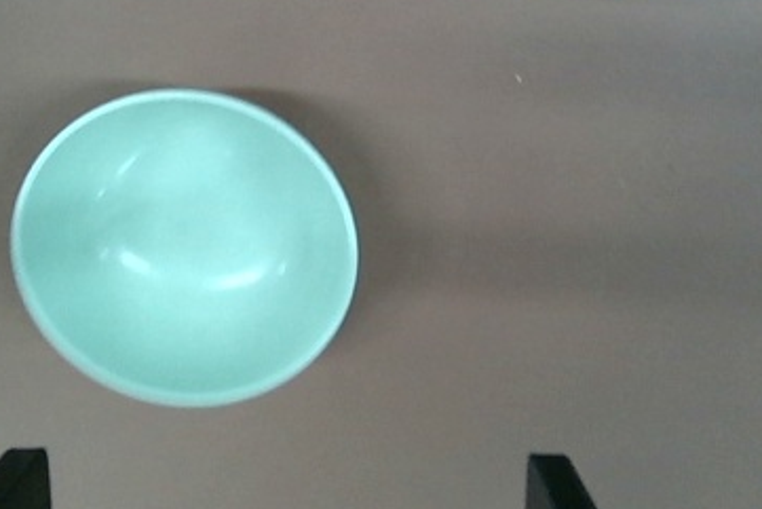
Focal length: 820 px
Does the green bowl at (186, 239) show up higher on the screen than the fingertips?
Yes.
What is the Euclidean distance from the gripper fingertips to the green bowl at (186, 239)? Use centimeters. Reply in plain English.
Estimated at 21.6cm.
